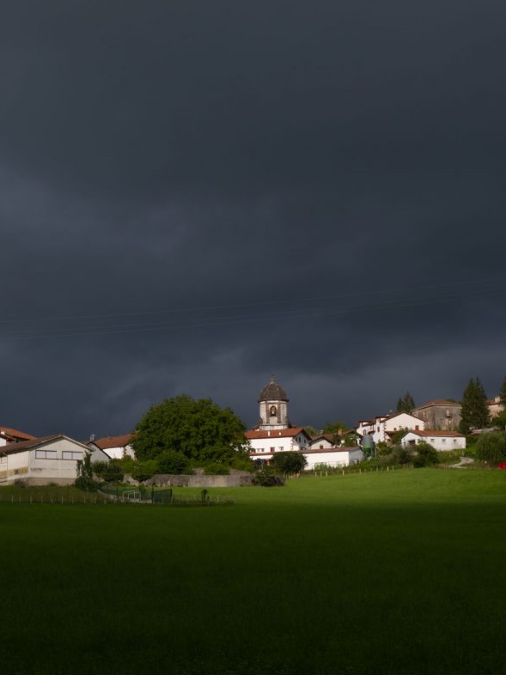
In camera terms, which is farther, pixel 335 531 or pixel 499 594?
pixel 335 531

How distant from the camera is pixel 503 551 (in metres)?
28.1

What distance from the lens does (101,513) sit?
5693 cm

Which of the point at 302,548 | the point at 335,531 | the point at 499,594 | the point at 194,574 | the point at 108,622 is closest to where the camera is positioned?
the point at 108,622

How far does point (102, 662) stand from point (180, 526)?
1237 inches

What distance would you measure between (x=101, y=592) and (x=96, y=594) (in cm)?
32

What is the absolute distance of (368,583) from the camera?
66.7 feet

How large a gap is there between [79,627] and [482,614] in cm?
859

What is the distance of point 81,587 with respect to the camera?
19823mm

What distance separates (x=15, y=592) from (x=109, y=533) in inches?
741

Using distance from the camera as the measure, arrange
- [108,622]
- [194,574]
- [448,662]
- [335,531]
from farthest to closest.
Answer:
1. [335,531]
2. [194,574]
3. [108,622]
4. [448,662]

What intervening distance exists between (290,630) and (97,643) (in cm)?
377

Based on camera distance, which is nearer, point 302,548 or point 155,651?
point 155,651

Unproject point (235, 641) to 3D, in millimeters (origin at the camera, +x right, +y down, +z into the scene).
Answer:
(-322, 5709, 13899)

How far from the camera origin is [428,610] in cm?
1670

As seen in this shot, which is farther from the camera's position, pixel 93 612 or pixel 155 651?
pixel 93 612

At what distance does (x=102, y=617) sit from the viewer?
16.0m

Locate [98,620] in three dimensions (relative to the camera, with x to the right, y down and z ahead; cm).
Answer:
(-328, 601, 1575)

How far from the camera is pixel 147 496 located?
257ft

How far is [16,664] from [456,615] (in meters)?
9.21

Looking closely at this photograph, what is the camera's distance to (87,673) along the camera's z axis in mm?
12031

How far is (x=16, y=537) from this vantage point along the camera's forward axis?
115ft

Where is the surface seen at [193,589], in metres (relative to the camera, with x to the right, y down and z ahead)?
(-1.55, 6.61, 19.45)
